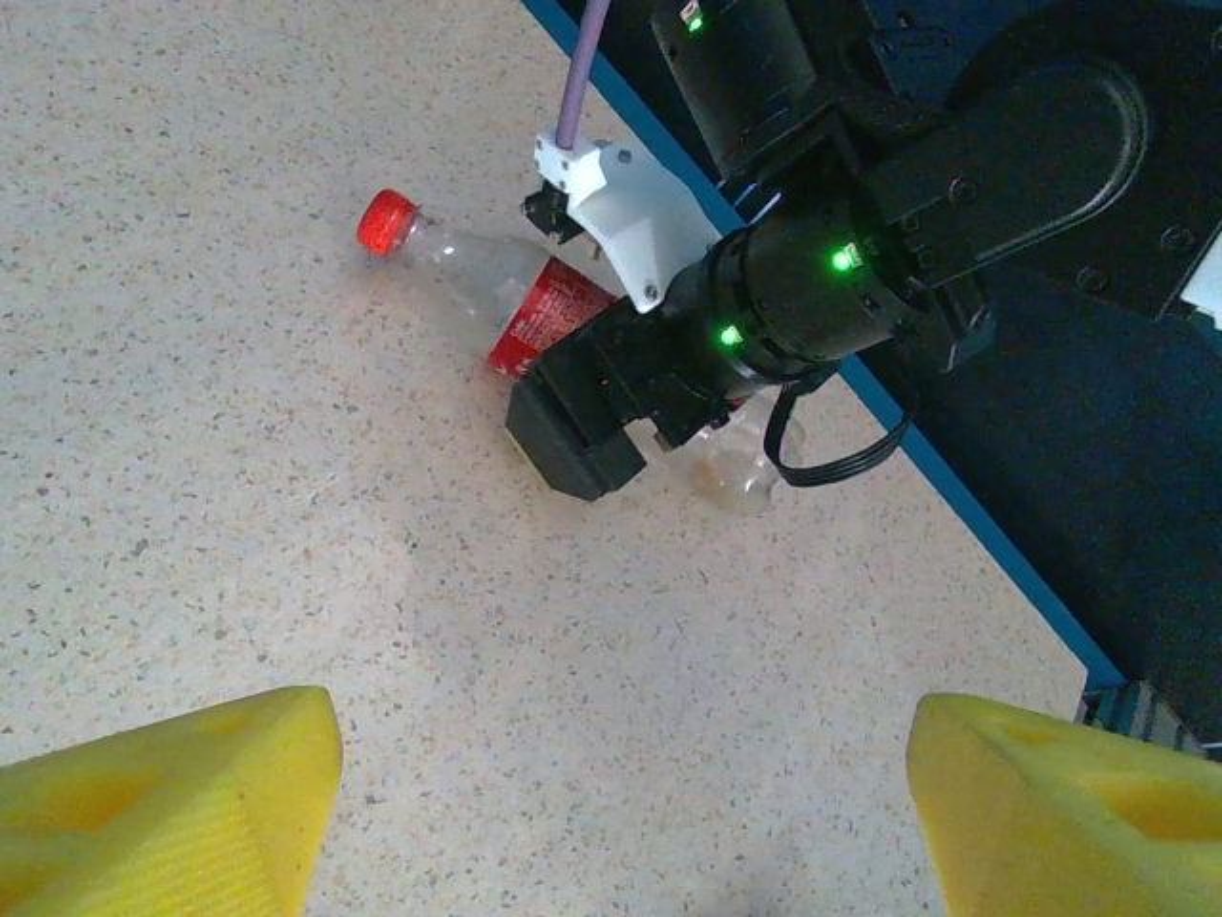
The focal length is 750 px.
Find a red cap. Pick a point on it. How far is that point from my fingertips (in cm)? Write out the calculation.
Where the fingertips would meet: at (621, 730), depth ≈ 9.3 cm
Red cap: at (384, 228), depth ≈ 35.1 cm
Ahead = object depth - fingertip depth = 35.1 - 9.3 = 25.8 cm
Right of the fingertips ≈ -10.9 cm
Down from the fingertips ≈ -14.3 cm
Distance = √(ahead² + right² + down²) = √(25.8² + (-10.9)² + (-14.3)²) = 31.4 cm
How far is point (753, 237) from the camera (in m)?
0.248
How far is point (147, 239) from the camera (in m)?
0.324
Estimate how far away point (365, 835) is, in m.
0.272
